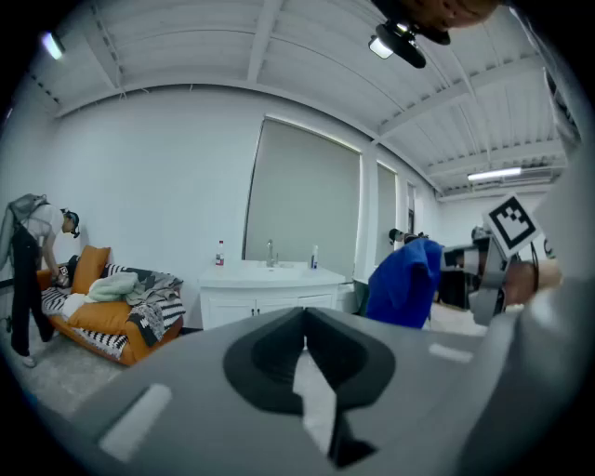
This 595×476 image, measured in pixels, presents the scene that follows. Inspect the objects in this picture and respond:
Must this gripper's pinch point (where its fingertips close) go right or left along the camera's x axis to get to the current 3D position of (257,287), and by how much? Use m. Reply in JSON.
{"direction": "left", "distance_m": 0.260}

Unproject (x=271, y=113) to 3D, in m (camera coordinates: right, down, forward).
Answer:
(-0.349, -1.502, 1.356)

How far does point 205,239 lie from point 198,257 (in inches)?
7.15

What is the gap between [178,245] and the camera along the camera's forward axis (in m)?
1.015

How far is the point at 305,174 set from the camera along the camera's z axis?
1.626 meters

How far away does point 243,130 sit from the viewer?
119.3 cm

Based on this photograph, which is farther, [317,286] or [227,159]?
[227,159]

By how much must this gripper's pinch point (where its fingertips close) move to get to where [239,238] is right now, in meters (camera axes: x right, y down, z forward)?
(-0.562, -0.046, 1.116)

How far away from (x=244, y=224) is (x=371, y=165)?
200.5 cm

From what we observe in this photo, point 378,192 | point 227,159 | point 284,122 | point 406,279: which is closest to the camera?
point 406,279

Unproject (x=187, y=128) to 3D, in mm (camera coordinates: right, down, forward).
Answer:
(-1130, -1097, 966)

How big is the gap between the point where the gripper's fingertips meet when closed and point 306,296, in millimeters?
937

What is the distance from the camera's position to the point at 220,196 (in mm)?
1154

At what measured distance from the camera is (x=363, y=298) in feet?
4.566

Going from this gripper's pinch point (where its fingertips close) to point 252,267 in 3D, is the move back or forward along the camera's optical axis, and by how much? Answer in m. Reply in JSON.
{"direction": "forward", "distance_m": 1.046}

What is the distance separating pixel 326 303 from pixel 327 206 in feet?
3.852

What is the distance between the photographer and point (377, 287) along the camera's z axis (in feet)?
0.714

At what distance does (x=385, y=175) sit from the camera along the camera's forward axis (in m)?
2.248

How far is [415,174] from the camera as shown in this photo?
8.117 ft

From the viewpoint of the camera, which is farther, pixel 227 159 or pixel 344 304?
pixel 344 304

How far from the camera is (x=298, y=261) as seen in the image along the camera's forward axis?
5.364ft

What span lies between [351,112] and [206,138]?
1.837 metres

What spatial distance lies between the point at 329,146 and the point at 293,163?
0.670 m

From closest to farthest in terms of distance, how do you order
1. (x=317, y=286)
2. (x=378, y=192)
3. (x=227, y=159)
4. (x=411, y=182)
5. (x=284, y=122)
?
(x=317, y=286)
(x=227, y=159)
(x=284, y=122)
(x=378, y=192)
(x=411, y=182)

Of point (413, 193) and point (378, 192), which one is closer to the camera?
point (378, 192)

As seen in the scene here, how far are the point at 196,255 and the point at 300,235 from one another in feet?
3.588

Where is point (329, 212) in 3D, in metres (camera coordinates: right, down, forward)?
(0.383, -0.326, 1.771)
